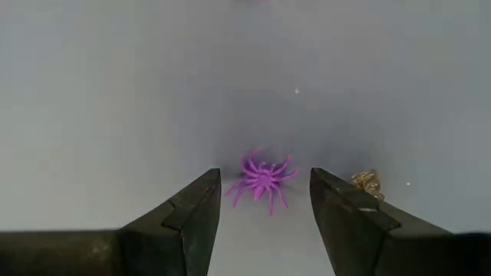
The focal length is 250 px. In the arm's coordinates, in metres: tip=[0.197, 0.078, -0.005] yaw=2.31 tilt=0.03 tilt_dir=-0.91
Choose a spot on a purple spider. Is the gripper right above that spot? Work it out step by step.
Purple spider: pixel (261, 179)
Spot straight below the gripper: (267, 179)
Error right in the image ≈ -0.003 m
Error up in the image ≈ 0.000 m
Image right, in the arm's axes = (cos(yaw), sin(yaw)) = (cos(2.31), sin(2.31)) = (-0.674, 0.739)
Image up, in the arm's axes = (-sin(yaw), cos(yaw)) = (-0.739, -0.674)
Move = error right × image right + error up × image up = -0.003 × (-0.674, 0.739) + 0.000 × (-0.739, -0.674) = (0.002, -0.002) m
Goal = tip + move = (0.197, 0.078) + (0.002, -0.002) = (0.199, 0.076) m
Distance to move = √(0.002² + (-0.002)²) = 0.003 m
Lined up (within 0.02 m)? 0.003 < 0.02, so yes
